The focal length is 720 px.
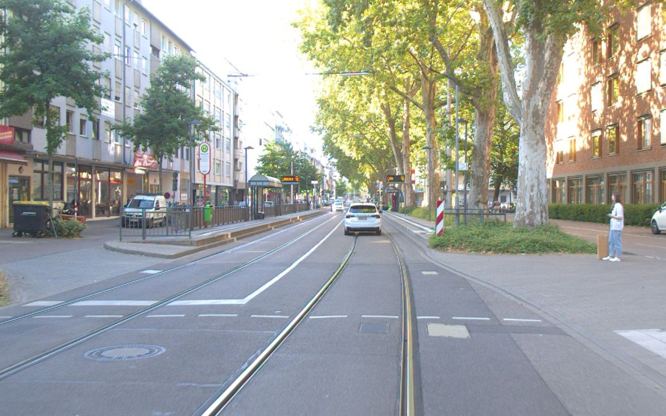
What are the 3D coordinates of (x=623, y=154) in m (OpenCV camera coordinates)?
(17.96, -3.15, 43.72)

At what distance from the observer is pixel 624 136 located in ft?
143

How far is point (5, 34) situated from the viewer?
1124 inches

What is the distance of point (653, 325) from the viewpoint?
29.5 feet

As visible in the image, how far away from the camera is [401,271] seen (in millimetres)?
15813

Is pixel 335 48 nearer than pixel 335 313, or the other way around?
pixel 335 313

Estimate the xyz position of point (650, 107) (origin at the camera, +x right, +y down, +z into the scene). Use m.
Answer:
(17.81, -5.40, 39.56)

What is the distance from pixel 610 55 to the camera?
152 feet

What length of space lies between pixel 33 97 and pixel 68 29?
3024 mm

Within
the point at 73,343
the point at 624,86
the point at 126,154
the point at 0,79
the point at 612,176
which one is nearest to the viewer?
the point at 73,343

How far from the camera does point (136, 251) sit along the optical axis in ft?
65.6

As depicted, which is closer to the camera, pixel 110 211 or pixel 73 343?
pixel 73 343

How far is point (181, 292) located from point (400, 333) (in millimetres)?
5139

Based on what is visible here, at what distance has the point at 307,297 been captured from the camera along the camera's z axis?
1176cm

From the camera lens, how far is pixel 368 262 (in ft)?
59.5

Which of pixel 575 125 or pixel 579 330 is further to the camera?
pixel 575 125

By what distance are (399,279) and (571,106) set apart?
4450cm

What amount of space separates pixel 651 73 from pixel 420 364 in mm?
38100

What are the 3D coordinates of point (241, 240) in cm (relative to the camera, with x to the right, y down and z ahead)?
(-360, 120, 2863)

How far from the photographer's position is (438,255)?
772 inches

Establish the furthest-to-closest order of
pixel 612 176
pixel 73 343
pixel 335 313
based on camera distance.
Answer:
pixel 612 176 > pixel 335 313 > pixel 73 343

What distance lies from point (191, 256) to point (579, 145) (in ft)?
129

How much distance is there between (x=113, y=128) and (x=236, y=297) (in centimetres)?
3446
